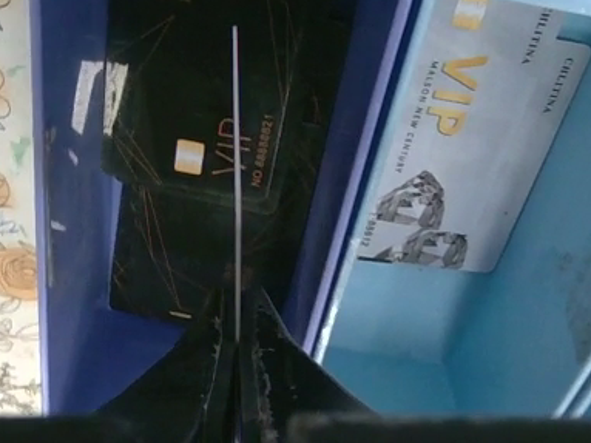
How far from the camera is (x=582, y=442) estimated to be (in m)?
0.033

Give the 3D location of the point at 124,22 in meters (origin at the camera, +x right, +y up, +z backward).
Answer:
(-0.048, 0.055, -0.182)

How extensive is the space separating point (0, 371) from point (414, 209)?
0.195 meters

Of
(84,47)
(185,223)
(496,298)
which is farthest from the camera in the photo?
(496,298)

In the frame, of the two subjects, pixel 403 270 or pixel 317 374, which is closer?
pixel 317 374

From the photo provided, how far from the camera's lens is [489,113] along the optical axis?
0.212 m

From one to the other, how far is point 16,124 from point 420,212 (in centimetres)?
14.1

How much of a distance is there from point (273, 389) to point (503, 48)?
0.149 metres

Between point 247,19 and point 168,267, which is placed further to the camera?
point 168,267

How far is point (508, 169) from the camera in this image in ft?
0.732

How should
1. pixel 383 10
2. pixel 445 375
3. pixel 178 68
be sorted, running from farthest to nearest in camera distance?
pixel 445 375
pixel 178 68
pixel 383 10

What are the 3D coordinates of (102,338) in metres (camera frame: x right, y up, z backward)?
(-0.069, -0.042, -0.235)

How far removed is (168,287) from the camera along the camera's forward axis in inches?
9.32

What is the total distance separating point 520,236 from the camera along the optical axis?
23.1cm

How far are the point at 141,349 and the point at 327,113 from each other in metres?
0.110

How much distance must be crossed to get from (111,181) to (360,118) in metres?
0.100

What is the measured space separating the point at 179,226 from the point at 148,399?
0.141 metres

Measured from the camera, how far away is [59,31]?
143 millimetres

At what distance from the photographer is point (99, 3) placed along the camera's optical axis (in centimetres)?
17.0

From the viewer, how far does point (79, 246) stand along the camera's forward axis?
0.639ft

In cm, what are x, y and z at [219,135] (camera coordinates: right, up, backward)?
(-2.3, 2.6, -20.0)

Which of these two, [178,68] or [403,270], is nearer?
[178,68]

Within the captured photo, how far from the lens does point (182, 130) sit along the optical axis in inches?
7.85
